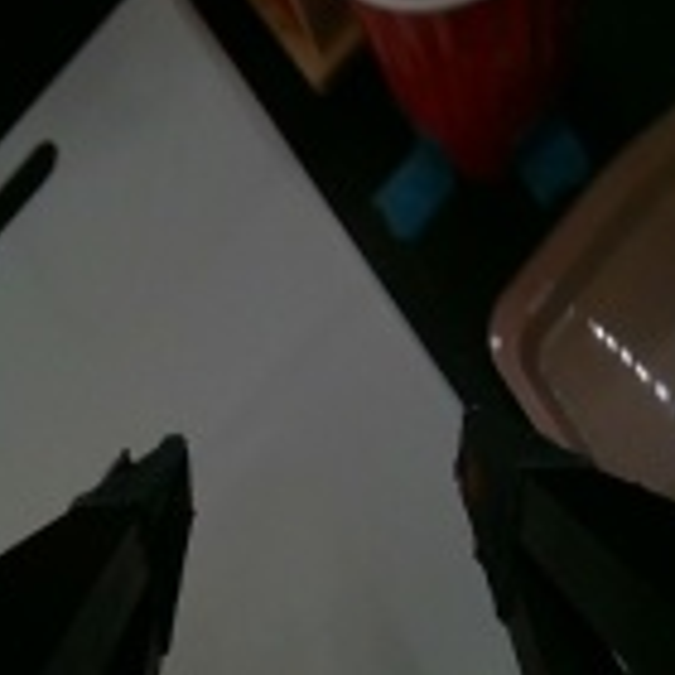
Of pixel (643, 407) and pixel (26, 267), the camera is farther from pixel (26, 267).
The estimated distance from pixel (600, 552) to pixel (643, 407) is 0.191 meters.
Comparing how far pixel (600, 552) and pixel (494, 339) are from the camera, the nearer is pixel (600, 552).
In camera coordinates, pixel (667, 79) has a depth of 0.300 meters.
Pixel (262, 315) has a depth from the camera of 0.334 meters.
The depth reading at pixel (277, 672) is 0.291 meters.
